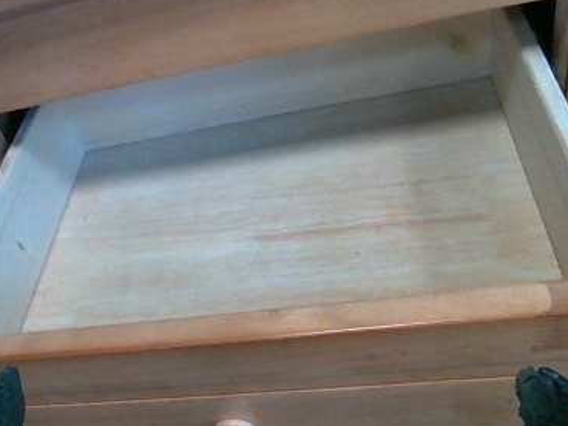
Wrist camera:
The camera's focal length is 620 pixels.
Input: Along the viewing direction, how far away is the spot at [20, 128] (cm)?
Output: ~43.6 centimeters
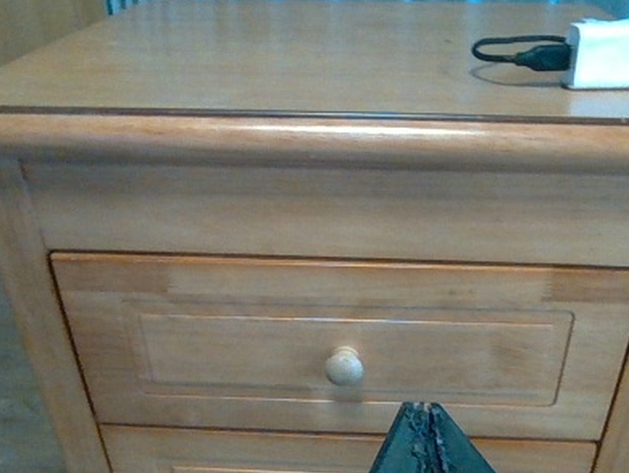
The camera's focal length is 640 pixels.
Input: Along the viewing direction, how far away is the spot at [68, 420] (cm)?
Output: ~48.8 centimeters
